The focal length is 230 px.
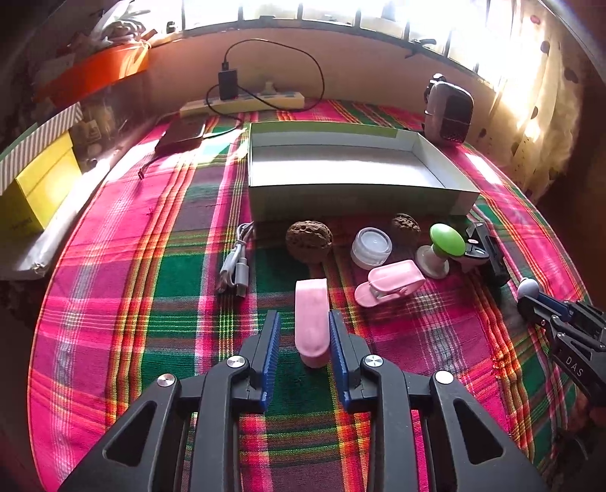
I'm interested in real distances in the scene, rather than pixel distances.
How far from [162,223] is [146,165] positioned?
5.12 inches

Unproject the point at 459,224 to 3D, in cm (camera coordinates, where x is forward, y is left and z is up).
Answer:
(20.9, -16.8, 3.5)

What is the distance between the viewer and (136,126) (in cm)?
37.4

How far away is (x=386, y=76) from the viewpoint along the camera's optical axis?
17.50 inches

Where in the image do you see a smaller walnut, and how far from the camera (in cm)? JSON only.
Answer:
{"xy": [405, 226], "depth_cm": 16.5}

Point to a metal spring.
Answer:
(378, 293)

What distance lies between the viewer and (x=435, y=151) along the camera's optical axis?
25.4 cm

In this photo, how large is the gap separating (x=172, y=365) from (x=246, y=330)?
52mm

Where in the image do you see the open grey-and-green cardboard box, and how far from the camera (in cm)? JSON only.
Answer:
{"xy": [356, 197], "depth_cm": 17.9}

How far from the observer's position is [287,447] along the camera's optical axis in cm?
9.0

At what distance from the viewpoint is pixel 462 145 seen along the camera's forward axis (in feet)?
1.353

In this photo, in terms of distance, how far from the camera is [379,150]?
11.44 inches

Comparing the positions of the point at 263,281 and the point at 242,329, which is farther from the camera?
the point at 263,281

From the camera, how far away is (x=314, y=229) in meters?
0.146

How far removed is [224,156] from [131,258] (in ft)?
0.554

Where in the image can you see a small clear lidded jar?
(372,248)

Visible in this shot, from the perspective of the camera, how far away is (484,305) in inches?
5.85

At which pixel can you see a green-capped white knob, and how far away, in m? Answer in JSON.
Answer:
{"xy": [441, 250], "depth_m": 0.144}

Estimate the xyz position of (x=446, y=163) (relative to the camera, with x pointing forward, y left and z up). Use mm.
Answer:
(239, -182, 120)

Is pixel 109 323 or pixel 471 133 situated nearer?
pixel 109 323

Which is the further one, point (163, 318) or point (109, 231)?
point (109, 231)

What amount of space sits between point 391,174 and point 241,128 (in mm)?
238

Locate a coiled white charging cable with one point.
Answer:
[237, 269]
